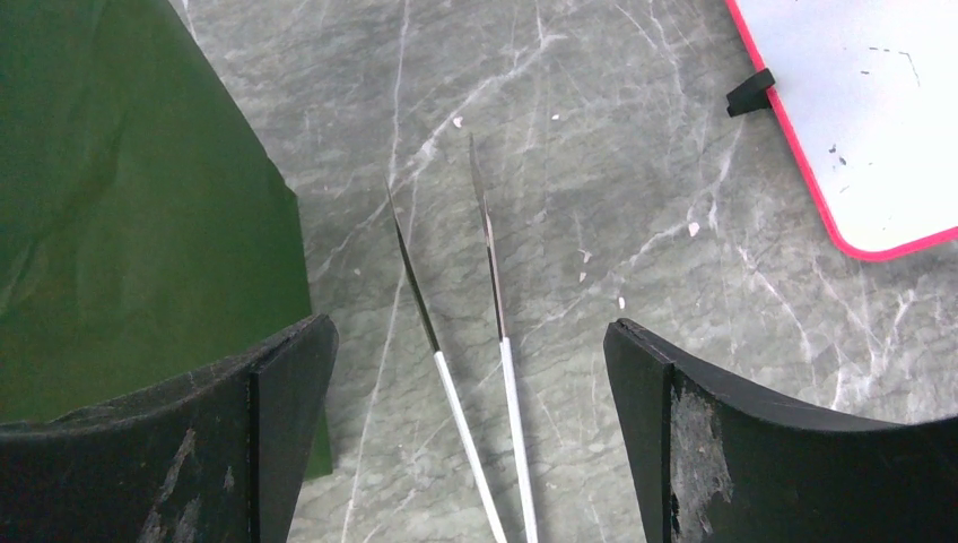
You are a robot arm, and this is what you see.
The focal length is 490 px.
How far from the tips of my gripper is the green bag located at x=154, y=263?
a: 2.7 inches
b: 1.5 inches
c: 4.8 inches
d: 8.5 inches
c
